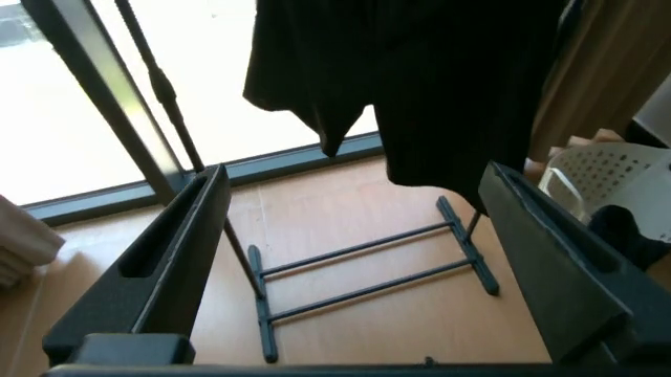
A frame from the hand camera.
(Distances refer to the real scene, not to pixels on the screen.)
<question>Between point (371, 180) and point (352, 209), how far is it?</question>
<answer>Estimated: 0.17m.</answer>
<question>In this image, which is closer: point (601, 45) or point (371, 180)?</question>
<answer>Point (601, 45) is closer to the camera.</answer>
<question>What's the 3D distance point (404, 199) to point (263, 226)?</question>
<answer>The distance is about 0.56m.</answer>
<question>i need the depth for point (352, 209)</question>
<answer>1.35m.</answer>
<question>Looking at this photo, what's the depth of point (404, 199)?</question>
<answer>1.37m from the camera.</answer>
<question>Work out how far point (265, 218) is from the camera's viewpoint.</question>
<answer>The camera is 1.34m from point (265, 218).</answer>
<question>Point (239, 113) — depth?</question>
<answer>I'd say 1.41m.</answer>
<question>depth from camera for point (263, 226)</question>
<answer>It's roughly 1.32m from the lens.</answer>
